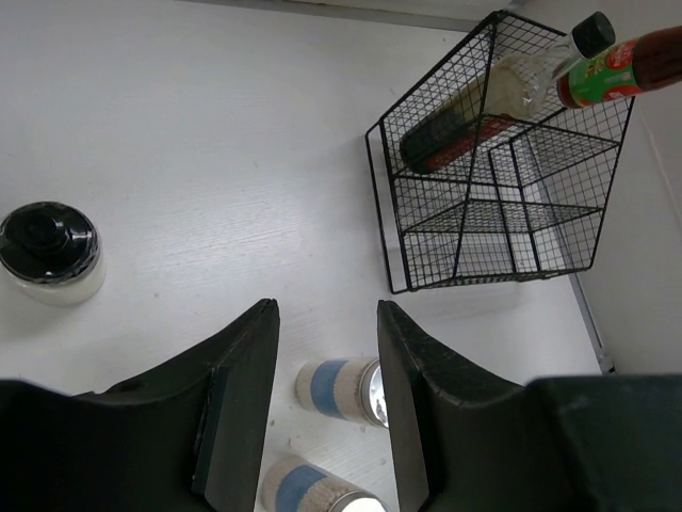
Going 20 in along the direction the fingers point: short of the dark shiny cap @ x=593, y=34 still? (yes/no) No.
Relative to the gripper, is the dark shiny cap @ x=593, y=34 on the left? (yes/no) No.
